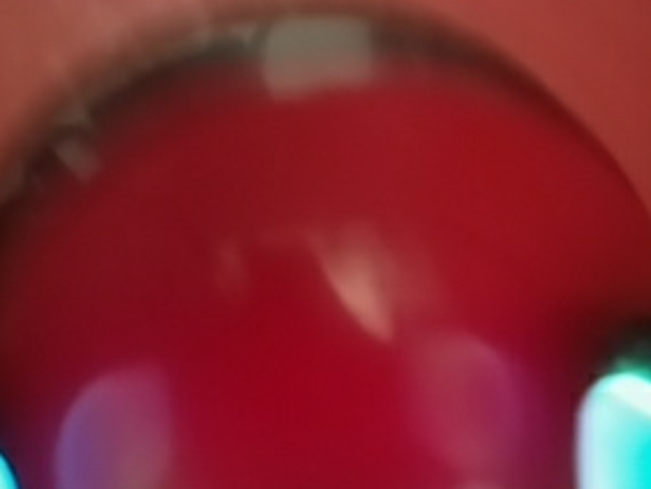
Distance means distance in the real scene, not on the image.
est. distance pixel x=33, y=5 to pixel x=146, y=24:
1.3 cm
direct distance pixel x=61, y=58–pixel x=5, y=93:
0.8 cm
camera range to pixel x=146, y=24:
8.9 cm
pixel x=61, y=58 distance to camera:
8.8 cm
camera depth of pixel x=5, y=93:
8.7 cm
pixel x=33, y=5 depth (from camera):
8.6 cm
